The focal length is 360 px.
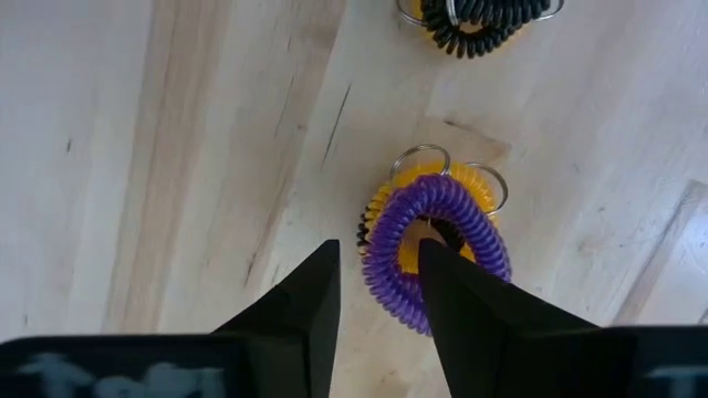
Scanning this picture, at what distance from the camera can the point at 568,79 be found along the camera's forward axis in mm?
156

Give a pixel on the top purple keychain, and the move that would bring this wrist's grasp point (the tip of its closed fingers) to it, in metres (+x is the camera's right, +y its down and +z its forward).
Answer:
[383,245], offset (0.000, -0.003, 0.011)

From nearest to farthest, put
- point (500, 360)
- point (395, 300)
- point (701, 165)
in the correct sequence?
point (500, 360)
point (395, 300)
point (701, 165)

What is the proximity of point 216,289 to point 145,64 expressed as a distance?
0.105 meters

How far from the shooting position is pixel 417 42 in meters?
0.151

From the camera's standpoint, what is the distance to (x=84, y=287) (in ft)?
0.562

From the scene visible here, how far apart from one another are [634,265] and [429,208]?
0.429ft

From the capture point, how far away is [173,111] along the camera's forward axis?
0.154 meters

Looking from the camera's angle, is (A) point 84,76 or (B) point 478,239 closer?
(B) point 478,239

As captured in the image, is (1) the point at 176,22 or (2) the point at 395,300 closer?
(2) the point at 395,300

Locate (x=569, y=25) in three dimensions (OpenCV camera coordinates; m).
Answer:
(0.092, -0.073, 0.151)

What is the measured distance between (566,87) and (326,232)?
0.409 feet

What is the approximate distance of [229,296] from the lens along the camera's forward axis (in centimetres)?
17.5

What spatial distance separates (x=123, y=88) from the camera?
0.151 m

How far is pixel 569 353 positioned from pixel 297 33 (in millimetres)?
145

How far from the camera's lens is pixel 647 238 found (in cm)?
17.4

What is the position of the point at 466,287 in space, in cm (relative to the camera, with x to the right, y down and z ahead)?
(2.3, 1.8, 7.3)

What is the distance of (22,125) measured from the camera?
15.3 centimetres
